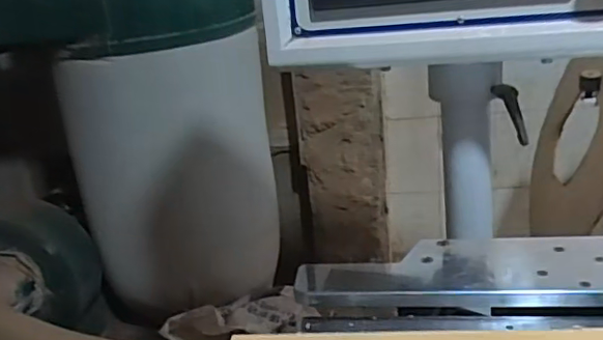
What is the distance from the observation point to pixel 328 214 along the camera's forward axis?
2.168m

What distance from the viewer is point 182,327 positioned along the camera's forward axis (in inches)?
63.91

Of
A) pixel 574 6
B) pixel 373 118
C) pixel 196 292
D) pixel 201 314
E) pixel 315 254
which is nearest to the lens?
pixel 574 6

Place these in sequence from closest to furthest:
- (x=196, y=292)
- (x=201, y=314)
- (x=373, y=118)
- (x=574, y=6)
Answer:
(x=574, y=6)
(x=201, y=314)
(x=196, y=292)
(x=373, y=118)

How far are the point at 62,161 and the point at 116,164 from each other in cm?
83.5

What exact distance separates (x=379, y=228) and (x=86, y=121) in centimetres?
110.4

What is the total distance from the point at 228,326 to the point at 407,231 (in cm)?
97.2

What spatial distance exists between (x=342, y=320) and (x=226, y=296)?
52.50 inches

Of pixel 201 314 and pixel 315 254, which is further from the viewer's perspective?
pixel 315 254

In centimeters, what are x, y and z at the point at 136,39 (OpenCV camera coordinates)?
(-44.6, -35.1, 161.2)

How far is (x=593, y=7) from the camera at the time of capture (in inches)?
23.62

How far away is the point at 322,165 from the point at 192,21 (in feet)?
2.301

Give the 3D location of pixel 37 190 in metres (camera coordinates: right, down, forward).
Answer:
(-1.016, 0.078, 2.301)

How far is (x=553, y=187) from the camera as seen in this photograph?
1314 millimetres

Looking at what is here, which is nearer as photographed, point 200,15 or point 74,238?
point 200,15

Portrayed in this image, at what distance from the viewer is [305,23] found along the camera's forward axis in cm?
69.4

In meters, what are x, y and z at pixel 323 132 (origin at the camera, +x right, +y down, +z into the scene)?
(0.076, -0.129, 2.042)

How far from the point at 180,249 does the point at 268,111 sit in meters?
0.680

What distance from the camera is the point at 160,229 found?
174.5 centimetres

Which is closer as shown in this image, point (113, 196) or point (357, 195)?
point (113, 196)

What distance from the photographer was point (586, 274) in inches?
23.98

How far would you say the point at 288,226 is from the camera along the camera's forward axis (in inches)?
95.79

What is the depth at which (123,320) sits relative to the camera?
1973 mm
